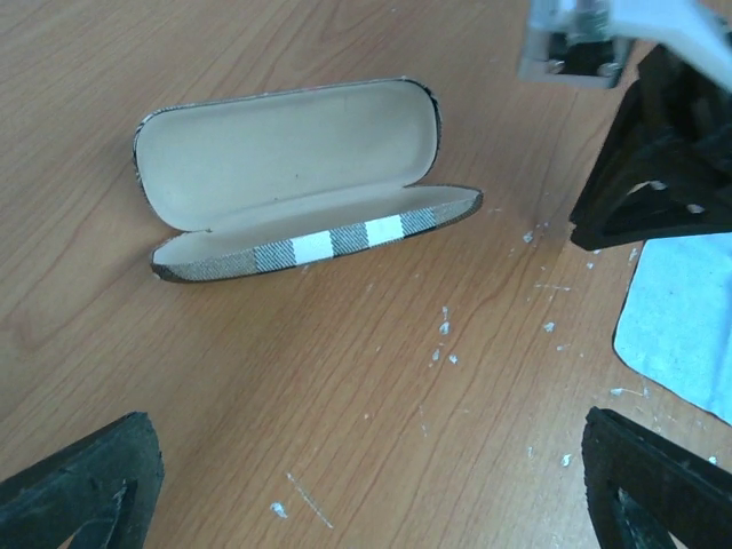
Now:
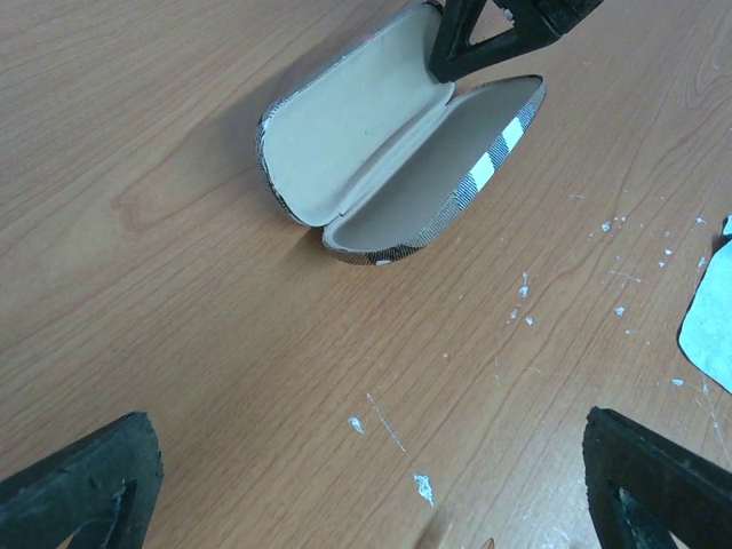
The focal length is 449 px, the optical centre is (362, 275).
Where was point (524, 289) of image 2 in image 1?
[445, 326]
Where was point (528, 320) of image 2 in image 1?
[452, 358]
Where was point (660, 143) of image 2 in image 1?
[579, 132]
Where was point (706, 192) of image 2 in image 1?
hidden
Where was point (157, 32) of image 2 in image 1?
[31, 125]
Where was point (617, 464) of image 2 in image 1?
on the gripper
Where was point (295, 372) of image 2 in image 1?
[210, 466]
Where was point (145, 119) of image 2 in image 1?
[28, 225]
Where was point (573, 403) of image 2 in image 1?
[506, 438]
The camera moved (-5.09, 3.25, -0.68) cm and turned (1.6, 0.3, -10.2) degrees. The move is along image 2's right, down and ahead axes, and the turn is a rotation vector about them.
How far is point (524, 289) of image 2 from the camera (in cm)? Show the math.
Same point in image 1: (445, 326)
Lens distortion: small
With the camera's turn undone = (445, 326) rotated by (-1.6, -0.3, 10.2) degrees = (431, 352)
Shift in x = 431 − 524 = -93 px
Pixels from centre = 431 − 362 = 69 px
Depth = (focal length × move right − pixels from centre × move ahead) / shift = (449 × (-5.09) − 69 × (-0.68)) / (-93) = (-2285.41 − (-46.92)) / (-93) = -2238.49 / (-93) = 24.1 cm
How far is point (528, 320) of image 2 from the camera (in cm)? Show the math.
Same point in image 1: (452, 358)
Lens distortion: small
With the camera's turn undone = (452, 358) rotated by (-1.6, -0.3, 10.2) degrees = (433, 385)
Shift in x = 433 − 528 = -95 px
Pixels from centre = 433 − 362 = 71 px
Depth = (focal length × move right − pixels from centre × move ahead) / shift = (449 × (-5.09) − 71 × (-0.68)) / (-95) = (-2285.41 − (-48.28)) / (-95) = -2237.13 / (-95) = 23.5 cm
